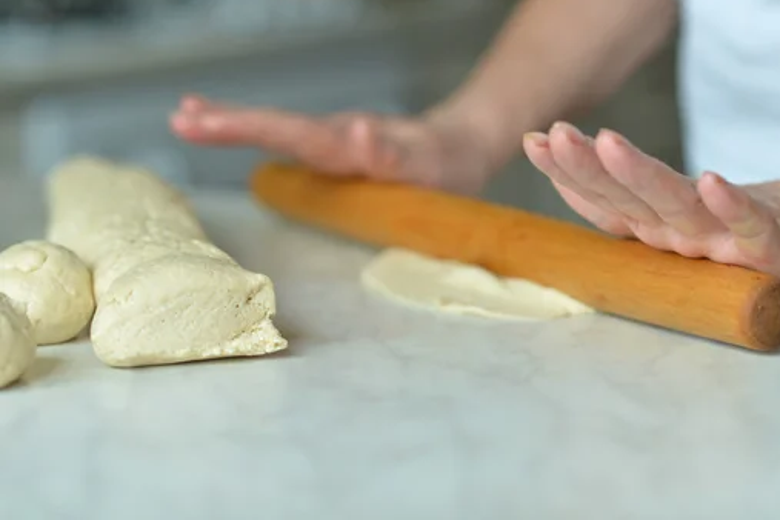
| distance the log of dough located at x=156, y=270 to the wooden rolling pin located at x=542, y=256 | 23.8cm. |
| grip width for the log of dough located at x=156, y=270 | 8.3cm. |
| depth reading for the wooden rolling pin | 112.2cm. |
